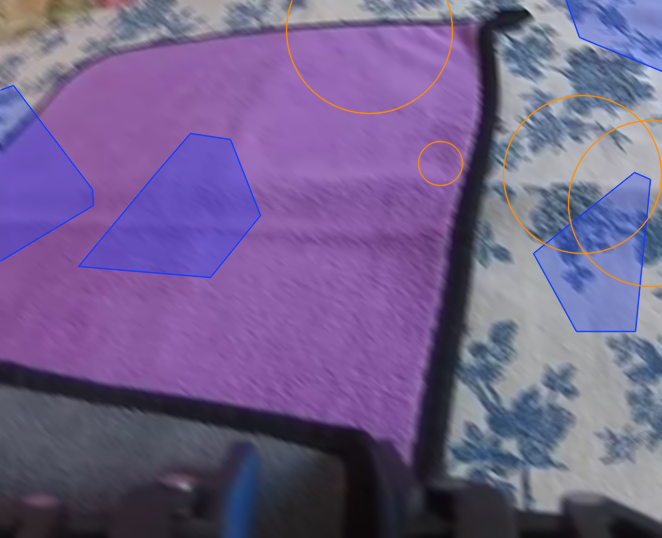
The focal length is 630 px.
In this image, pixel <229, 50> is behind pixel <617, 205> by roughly 150 millimeters.
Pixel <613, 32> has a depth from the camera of 317 millimeters.
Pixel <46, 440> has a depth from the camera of 171 millimeters.
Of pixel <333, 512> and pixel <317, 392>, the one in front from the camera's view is pixel <333, 512>.
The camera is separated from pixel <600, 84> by 278 millimeters.
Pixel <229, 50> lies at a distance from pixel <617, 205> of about 246 millimeters.
